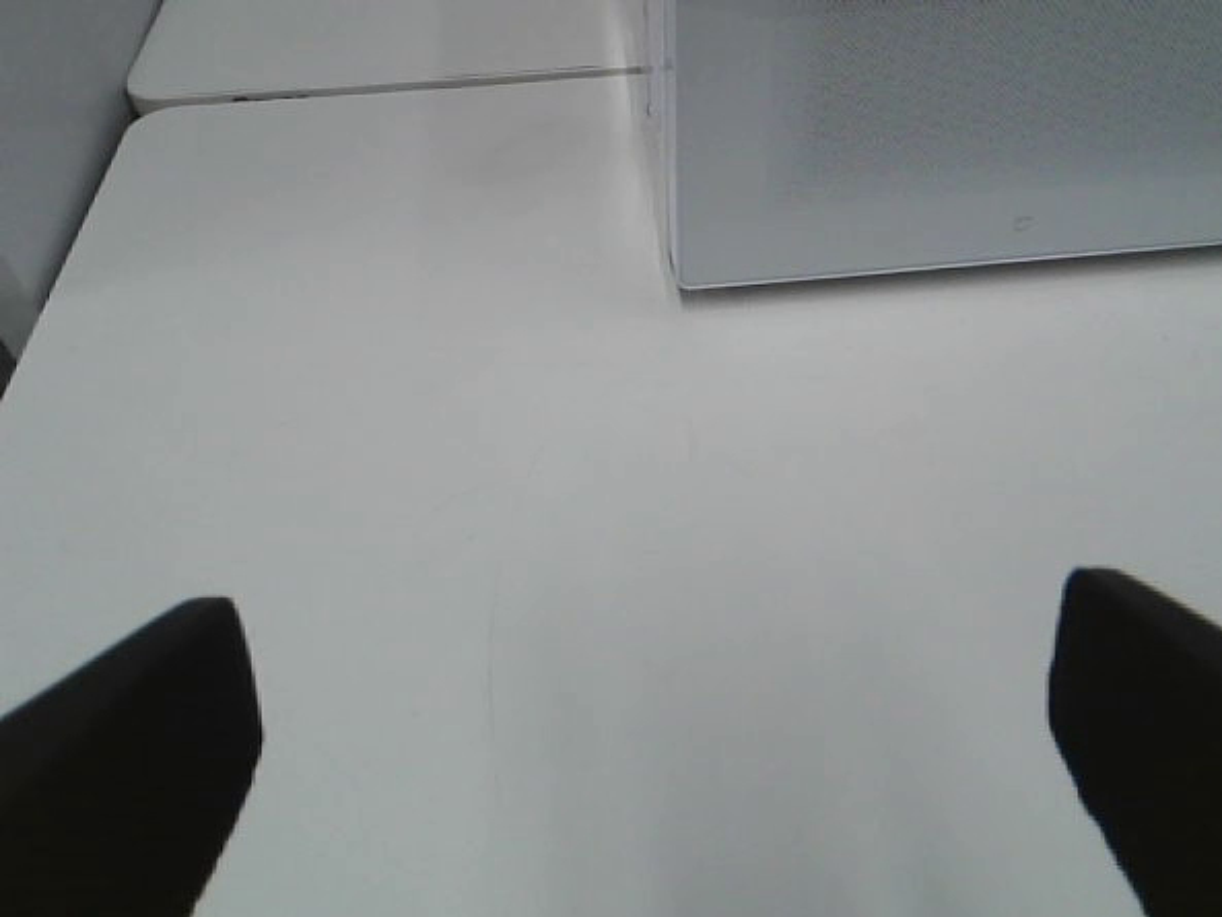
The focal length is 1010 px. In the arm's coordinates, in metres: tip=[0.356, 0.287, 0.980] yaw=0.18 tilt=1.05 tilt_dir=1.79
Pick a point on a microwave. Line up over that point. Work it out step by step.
Microwave: pixel (839, 139)
Going straight down, the gripper lands: below the picture
Error right in the picture ≈ 0.077 m
Error up in the picture ≈ 0.353 m
Picture right, in the arm's axes = (cos(yaw), sin(yaw)) = (cos(0.18), sin(0.18)) = (0.984, 0.179)
Picture up, in the arm's axes = (-sin(yaw), cos(yaw)) = (-0.179, 0.984)
Move = error right × picture right + error up × picture up = 0.077 × (0.984, 0.179) + 0.353 × (-0.179, 0.984) = (0.013, 0.361) m
New position = tip + move = (0.356, 0.287) + (0.013, 0.361) = (0.369, 0.648) m
Length of the move = √(0.013² + 0.361²) = 0.361 m
Lined up already (within 0.02 m)? 0.361 ≥ 0.02, so no
